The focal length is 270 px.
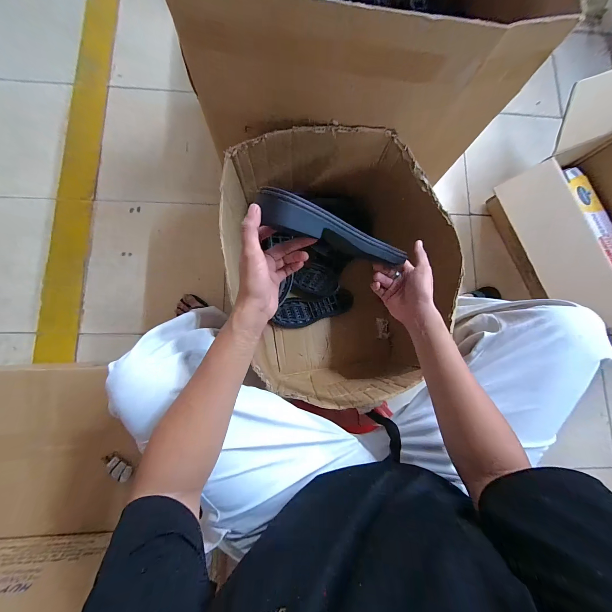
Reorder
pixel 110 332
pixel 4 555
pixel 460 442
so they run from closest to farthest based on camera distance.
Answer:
1. pixel 460 442
2. pixel 4 555
3. pixel 110 332

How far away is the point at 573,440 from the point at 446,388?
0.923 metres

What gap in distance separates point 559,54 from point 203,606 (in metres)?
1.705

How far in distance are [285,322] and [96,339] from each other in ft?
1.713

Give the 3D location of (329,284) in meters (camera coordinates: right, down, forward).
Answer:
(0.068, -0.064, 0.782)

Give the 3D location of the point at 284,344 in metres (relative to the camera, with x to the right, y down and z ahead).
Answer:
(-0.062, 0.114, 0.787)

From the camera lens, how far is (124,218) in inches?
31.39

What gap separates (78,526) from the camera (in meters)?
0.506

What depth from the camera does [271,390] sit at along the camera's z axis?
0.470 meters

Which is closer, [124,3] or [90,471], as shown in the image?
[90,471]

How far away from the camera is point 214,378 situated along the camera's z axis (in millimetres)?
293

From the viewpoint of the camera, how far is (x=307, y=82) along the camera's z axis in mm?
518

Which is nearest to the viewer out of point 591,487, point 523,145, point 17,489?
point 591,487

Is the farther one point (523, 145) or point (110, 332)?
point (523, 145)

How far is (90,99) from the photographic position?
79.9 centimetres

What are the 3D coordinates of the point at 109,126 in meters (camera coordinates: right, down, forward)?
(-0.591, -0.538, 0.806)

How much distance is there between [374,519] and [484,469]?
14.9cm

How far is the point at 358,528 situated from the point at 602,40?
5.574 feet

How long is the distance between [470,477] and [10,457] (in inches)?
29.98

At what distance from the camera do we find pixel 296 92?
531 mm

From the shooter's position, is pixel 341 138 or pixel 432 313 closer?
pixel 432 313

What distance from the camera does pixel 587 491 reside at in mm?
255

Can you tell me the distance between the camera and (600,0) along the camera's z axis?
950mm
